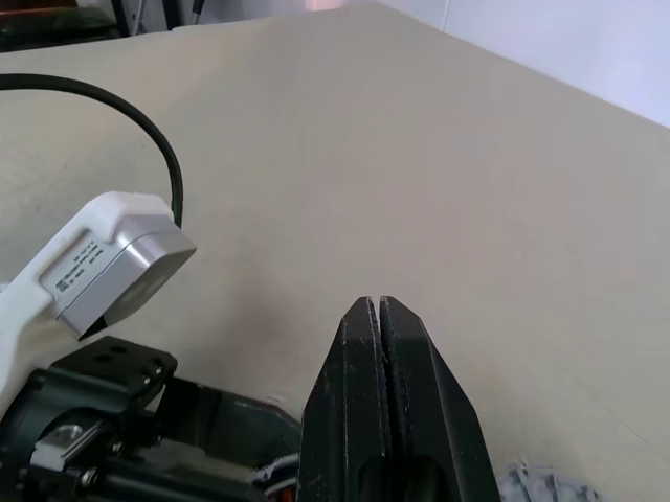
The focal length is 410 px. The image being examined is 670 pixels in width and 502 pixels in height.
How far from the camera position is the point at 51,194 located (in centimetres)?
30.5

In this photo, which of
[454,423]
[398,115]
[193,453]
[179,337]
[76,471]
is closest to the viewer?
[454,423]

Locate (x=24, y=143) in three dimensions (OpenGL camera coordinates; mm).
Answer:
(-262, 93, -350)

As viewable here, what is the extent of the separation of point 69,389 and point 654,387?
0.264m

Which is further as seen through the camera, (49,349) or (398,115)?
(398,115)

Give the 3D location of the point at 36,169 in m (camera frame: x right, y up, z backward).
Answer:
(-0.234, 0.065, -0.325)

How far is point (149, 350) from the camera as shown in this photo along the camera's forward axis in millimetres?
151

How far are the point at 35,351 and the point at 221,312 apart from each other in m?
0.120

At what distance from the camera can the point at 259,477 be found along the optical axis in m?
0.149

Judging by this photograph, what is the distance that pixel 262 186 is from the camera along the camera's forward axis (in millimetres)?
322

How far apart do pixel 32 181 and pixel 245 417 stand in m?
0.276

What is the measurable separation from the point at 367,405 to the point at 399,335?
0.68 inches

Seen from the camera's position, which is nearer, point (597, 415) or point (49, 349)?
point (49, 349)

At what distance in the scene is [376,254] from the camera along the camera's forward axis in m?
0.276

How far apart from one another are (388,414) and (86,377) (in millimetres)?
100

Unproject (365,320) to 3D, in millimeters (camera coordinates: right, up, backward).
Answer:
(7, -14, -85)

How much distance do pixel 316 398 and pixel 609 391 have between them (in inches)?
8.20

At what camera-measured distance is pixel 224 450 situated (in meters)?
0.159

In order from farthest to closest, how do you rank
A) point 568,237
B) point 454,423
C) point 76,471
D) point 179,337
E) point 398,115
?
point 398,115
point 568,237
point 179,337
point 76,471
point 454,423

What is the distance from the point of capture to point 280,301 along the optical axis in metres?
0.243

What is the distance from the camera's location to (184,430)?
0.157 meters

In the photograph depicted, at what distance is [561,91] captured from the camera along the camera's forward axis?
1.708 feet
